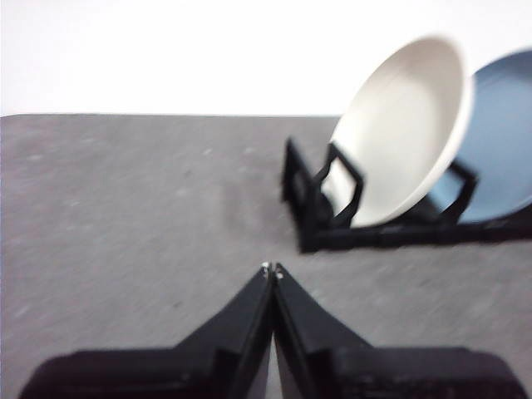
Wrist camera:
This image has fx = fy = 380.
Distance from the jaw tips to the rack @ column 322, row 229 along the approach axis in cm? A rough figure will do. The rack @ column 322, row 229 is 23 centimeters ahead.
Estimate how far the light blue plate @ column 495, row 150 sits to the left or right of the gripper tips. Measure in cm. A rough figure will do. For the light blue plate @ column 495, row 150: 25 centimeters right.
Is the arm lined up on the rack @ column 322, row 229, give or take 4 centimeters? (Y/N) N
